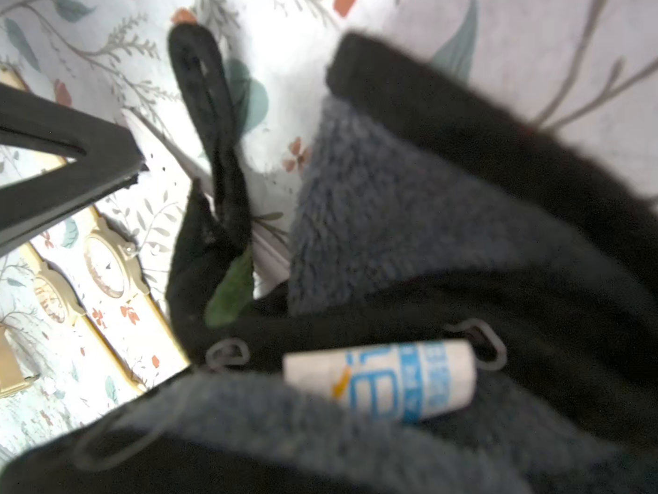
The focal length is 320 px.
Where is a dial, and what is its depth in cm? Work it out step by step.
Position in the image: (105, 268)
Opposite edges: (85, 247), (124, 289)
Size in pixels = √((124 − 85)² + (289 − 247)²) = 57 px
Physical size ≈ 2.6 cm
Distance from the camera = focal length × physical size / size in pixels = 320 × 2.6 / 57 = 14.6 cm
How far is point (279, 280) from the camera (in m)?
0.112
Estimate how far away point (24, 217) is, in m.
0.095
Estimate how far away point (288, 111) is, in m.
0.088
